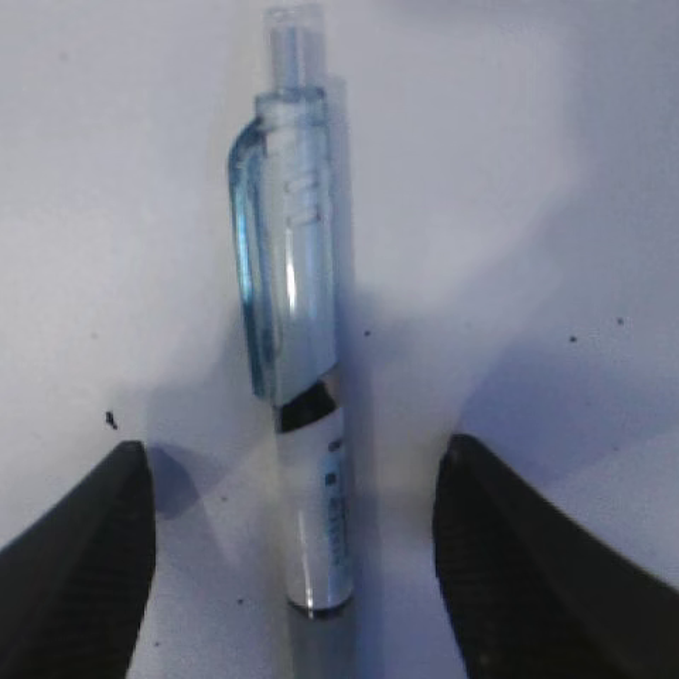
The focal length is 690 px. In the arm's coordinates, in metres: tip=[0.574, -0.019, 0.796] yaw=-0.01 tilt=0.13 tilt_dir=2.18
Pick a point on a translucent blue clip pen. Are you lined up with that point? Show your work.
Translucent blue clip pen: pixel (297, 326)
Spot straight below the gripper: (290, 458)
Gap right in the image ≈ 0.002 m
Gap up in the image ≈ 0.025 m
Image right, in the arm's axes = (cos(yaw), sin(yaw)) = (cos(-0.01), sin(-0.01)) = (1.000, -0.010)
Image up, in the arm's axes = (-sin(yaw), cos(yaw)) = (0.010, 1.000)
Move = gap right * image right + gap up * image up = 0.002 * (1.000, -0.010) + 0.025 * (0.010, 1.000) = (0.002, 0.025) m
Target = tip + move = (0.574, -0.019) + (0.002, 0.025) = (0.576, 0.006) m
Length of the move = sqrt(0.002^2 + 0.025^2) = 0.025 m
Lined up (within 0.02 m)? 0.025 >= 0.02, so no
